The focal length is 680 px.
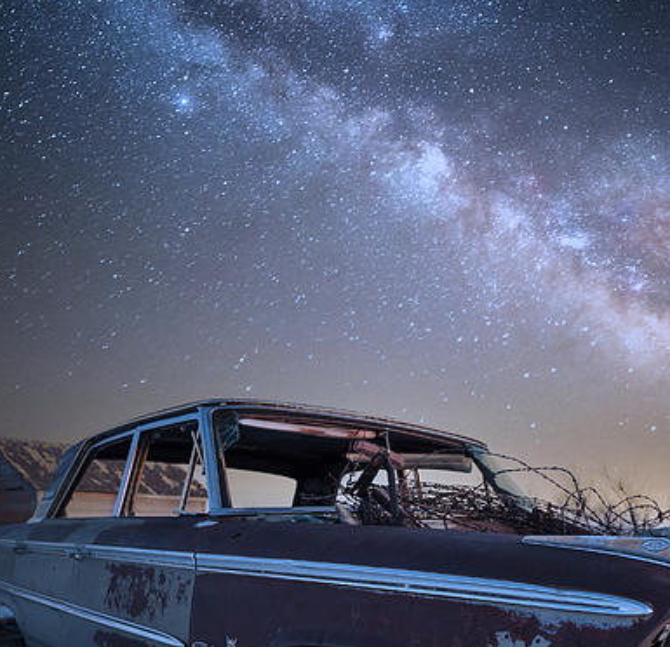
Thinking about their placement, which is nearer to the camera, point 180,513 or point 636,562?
point 636,562

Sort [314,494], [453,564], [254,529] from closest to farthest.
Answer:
[453,564] < [254,529] < [314,494]

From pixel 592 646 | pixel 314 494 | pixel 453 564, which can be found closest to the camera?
pixel 592 646

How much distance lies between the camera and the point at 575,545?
171 cm

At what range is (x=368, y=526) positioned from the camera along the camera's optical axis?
7.70 feet

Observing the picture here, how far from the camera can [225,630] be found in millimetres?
2518

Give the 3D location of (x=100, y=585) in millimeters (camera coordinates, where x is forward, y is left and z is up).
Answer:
(3471, 1145, -1347)

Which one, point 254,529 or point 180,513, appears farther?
point 180,513

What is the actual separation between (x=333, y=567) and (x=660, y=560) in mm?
1014

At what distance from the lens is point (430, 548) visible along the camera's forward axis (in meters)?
1.94

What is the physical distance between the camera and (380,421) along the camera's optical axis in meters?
3.64

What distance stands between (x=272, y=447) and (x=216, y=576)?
1476 mm

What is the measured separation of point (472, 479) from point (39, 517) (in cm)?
301

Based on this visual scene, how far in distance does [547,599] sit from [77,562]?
2.94 m

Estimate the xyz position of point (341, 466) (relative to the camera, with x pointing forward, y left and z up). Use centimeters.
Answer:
(403, -7, -90)

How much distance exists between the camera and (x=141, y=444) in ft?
12.8

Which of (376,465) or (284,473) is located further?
(284,473)

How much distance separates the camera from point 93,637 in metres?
3.47

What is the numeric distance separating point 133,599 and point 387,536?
1.59m

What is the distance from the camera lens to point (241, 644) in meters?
2.43

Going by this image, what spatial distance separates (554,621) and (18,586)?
13.7 feet

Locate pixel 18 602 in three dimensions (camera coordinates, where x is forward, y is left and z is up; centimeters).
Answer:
(469, 207, -192)

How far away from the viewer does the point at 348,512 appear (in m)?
2.66
